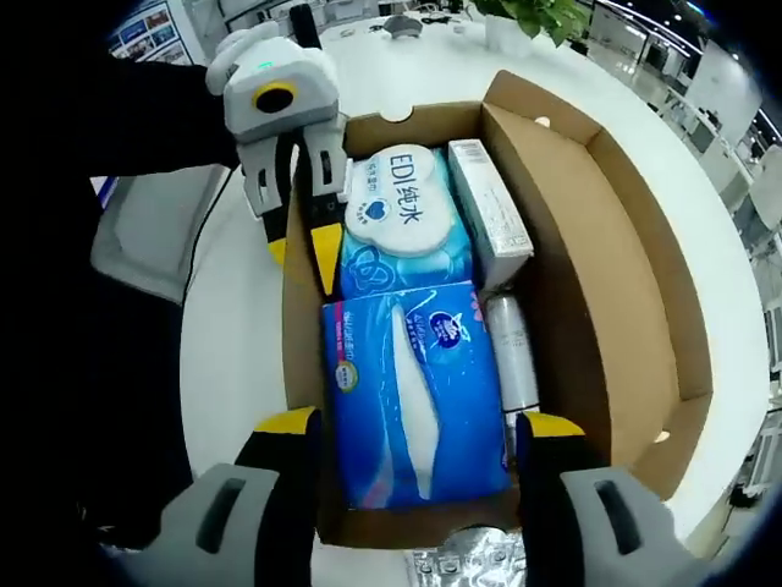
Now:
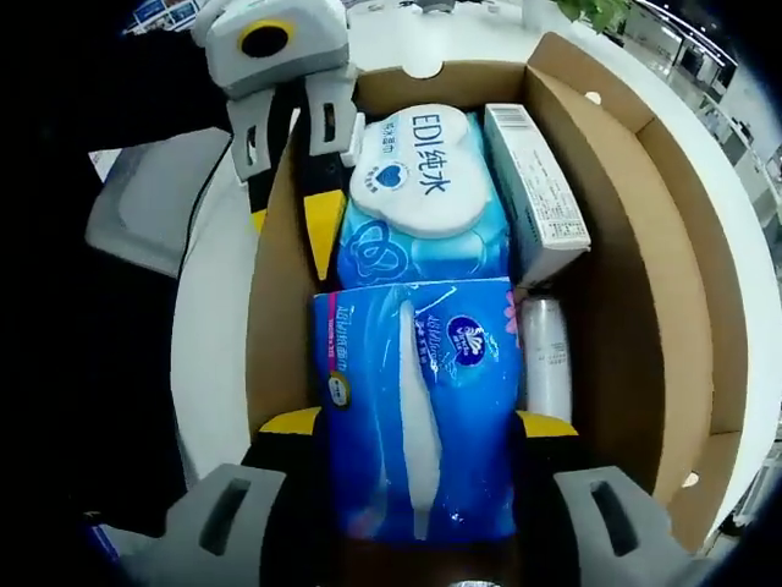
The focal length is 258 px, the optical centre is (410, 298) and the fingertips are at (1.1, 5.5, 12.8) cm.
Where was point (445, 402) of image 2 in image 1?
[435, 377]
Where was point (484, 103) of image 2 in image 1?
[447, 140]
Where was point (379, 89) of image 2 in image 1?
[362, 133]
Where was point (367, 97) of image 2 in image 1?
[352, 140]
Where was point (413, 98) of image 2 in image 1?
[390, 139]
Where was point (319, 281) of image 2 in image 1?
[326, 295]
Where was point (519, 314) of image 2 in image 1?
[484, 309]
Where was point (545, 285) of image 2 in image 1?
[506, 287]
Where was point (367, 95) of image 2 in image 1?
[352, 139]
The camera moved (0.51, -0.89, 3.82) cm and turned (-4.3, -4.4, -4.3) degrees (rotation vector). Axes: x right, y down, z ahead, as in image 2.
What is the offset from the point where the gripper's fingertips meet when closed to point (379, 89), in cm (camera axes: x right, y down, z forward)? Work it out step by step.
Match in image 1: (362, 133)
Lens distortion: noticeable, but triangulation still works here
With the camera's turn undone = (362, 133) rotated by (4.3, 4.4, 4.3) degrees = (394, 104)
Shift in x = 394 − 379 = 15 px
Pixels from centre = 394 − 410 = -16 px
Depth = (focal length × move right − pixels from centre × move ahead) ÷ shift = (258 × 0.51 − (-16) × 3.82) ÷ 15 = (131.58 − (-61.12)) ÷ 15 = 192.7 ÷ 15 = 12.8 cm
Right of the camera ≈ -2.1 cm
Down from the camera ≈ -13.8 cm
Offset = (right, down, depth) − fingertips = (-2.1, -13.8, 12.8) − (1.1, 5.5, 12.8) = (-3.2, -19.3, 0.0) cm
Between the fingers? no
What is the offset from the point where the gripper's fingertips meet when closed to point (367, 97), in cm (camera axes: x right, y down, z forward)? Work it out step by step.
Match in image 1: (352, 140)
Lens distortion: too large to triangulate
Depth by eye ≈ 14.0 cm
Right of the camera ≈ -3.1 cm
Down from the camera ≈ -14.3 cm
Offset = (right, down, depth) − fingertips = (-3.1, -14.3, 14.0) − (1.1, 5.5, 12.8) = (-4.2, -19.8, 1.2) cm
Between the fingers? no
